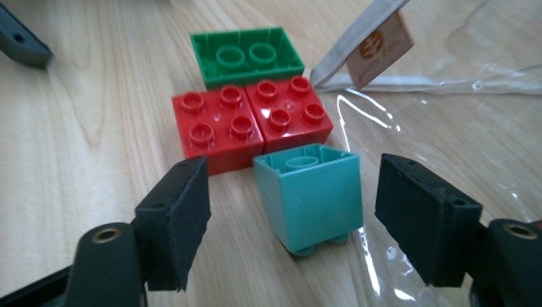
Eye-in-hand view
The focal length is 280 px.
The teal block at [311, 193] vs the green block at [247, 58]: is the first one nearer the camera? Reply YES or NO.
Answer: YES
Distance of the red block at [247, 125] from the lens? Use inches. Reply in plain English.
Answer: The distance from the camera to the red block at [247, 125] is 4.5 in.
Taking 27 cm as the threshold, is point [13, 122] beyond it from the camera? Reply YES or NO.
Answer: NO
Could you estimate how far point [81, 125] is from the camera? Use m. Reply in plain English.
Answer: In camera coordinates, point [81, 125] has a depth of 0.123 m.
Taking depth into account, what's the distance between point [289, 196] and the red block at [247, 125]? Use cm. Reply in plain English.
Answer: Going straight from point [289, 196] to the red block at [247, 125] covers 3.7 cm.
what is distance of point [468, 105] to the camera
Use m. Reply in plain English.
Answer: In this image, the depth of point [468, 105] is roughly 0.174 m.
